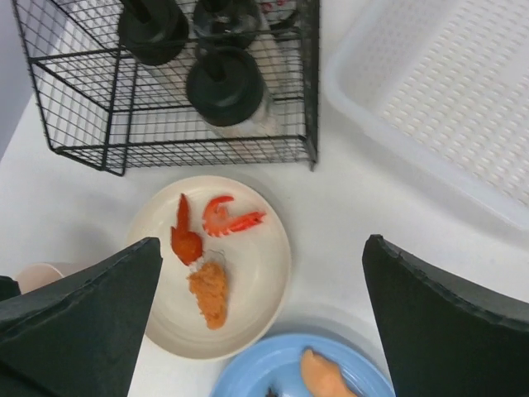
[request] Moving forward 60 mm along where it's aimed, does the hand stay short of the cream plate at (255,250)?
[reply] Yep
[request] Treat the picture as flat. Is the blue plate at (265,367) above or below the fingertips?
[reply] Below
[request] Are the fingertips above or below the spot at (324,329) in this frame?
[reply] Above
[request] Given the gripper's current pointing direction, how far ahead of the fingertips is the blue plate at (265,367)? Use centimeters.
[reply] 2.0
